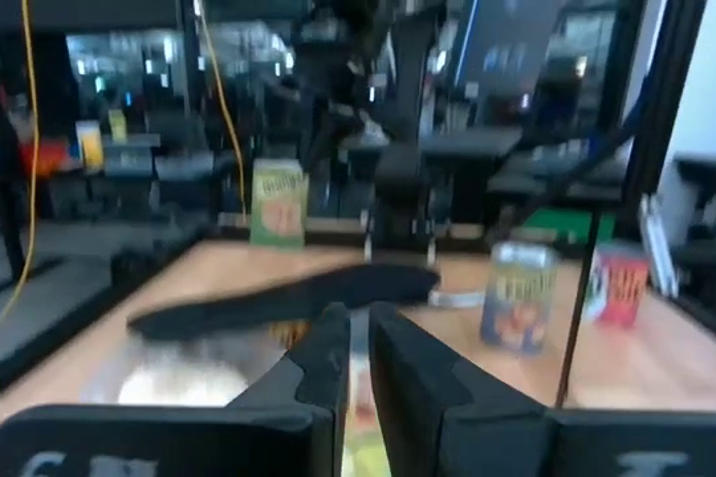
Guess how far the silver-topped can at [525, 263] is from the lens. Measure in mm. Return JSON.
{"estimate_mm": 431}
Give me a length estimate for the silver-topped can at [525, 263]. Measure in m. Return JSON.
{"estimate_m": 0.115}
